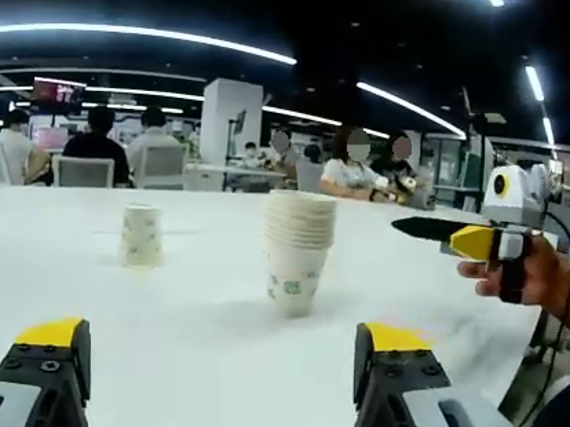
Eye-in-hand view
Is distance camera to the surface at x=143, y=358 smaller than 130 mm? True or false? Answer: false
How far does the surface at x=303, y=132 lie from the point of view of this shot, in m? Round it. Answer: 5.50 m
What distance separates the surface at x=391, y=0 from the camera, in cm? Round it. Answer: 225 cm
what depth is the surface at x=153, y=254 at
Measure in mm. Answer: 374 mm
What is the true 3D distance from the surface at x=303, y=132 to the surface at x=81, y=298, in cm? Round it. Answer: 554 cm
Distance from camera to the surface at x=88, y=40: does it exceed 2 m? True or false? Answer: true
